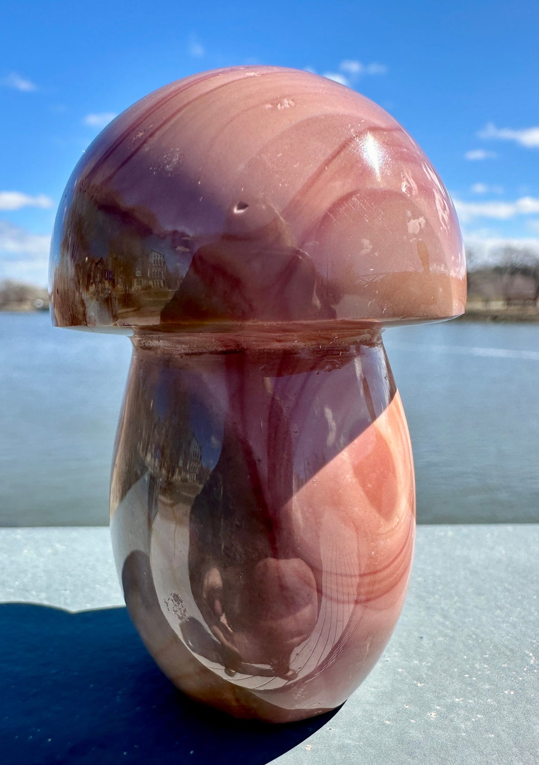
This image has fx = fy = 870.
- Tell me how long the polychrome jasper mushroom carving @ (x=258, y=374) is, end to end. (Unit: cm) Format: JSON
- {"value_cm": 11}
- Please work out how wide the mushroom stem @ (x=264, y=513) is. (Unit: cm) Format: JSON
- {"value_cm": 5}
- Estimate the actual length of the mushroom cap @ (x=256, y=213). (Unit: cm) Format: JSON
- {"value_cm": 7}
